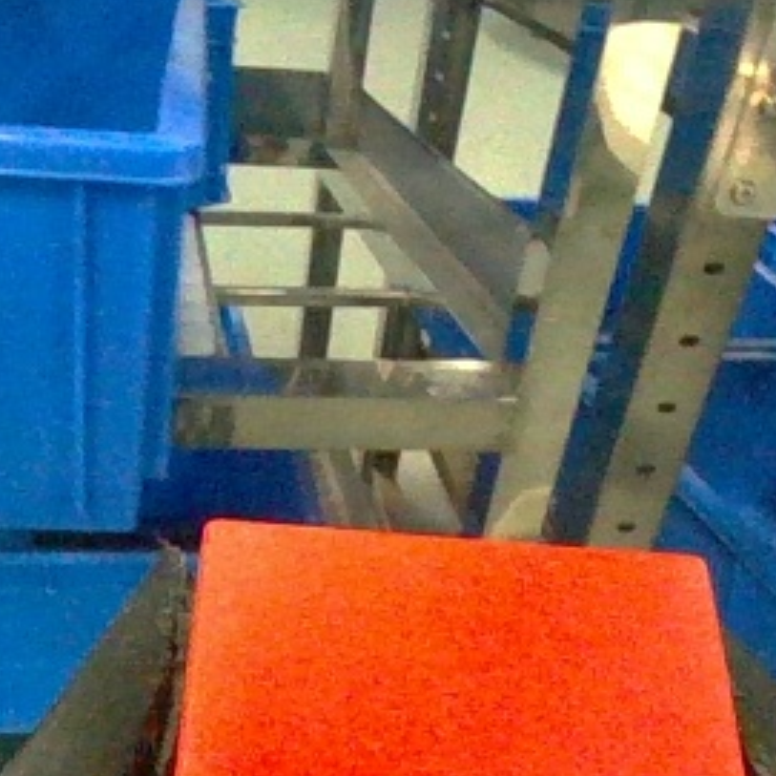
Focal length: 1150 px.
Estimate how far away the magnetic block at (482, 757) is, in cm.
6.9
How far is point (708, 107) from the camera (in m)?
0.612
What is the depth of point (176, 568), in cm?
8.2
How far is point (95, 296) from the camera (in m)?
0.423
